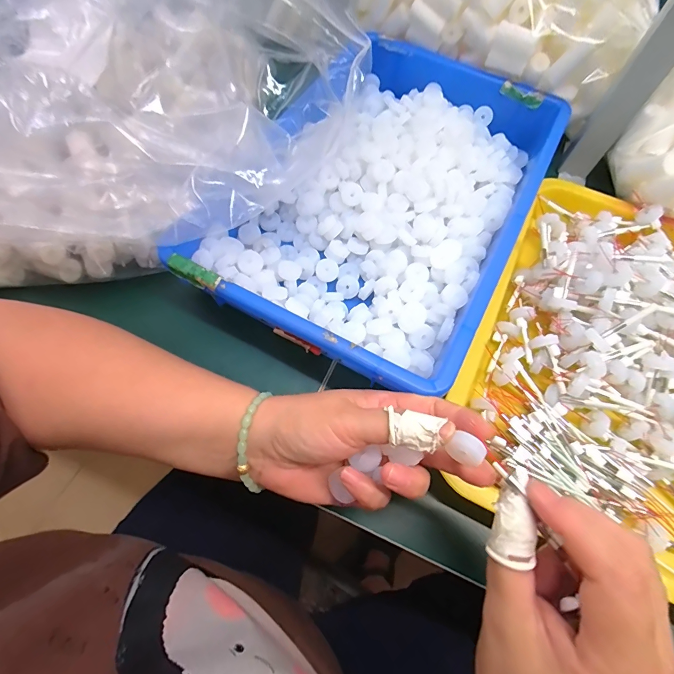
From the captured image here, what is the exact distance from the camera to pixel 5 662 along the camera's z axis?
16.5 centimetres

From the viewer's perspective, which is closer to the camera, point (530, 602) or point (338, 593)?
point (530, 602)

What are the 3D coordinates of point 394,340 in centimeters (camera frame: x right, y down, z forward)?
(4.6, 0.3, 29.3)

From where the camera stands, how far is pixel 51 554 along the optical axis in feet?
0.71

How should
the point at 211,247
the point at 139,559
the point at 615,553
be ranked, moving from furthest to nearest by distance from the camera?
the point at 211,247 > the point at 139,559 > the point at 615,553

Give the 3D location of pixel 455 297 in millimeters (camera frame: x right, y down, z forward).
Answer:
(96, -32, 300)

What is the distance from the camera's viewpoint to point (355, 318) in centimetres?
31.2

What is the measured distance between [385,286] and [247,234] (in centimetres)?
14.3

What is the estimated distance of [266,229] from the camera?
1.205ft

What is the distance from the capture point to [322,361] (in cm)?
32.0

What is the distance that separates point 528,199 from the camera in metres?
0.33

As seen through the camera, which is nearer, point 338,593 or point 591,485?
point 591,485

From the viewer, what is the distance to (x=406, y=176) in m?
0.35

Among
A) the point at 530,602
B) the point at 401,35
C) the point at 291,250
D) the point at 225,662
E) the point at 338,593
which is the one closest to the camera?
the point at 530,602

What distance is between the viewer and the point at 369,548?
0.81 metres

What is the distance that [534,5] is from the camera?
0.35m

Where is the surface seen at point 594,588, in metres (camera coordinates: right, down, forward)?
(0.103, 0.101, 0.148)

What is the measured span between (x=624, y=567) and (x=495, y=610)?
0.06 meters

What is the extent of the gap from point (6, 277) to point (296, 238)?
0.25 metres

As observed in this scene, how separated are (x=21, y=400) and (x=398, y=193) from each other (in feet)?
1.09

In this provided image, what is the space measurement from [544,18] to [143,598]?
1.868 ft

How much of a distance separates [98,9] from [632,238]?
0.49m

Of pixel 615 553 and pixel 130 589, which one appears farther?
pixel 130 589
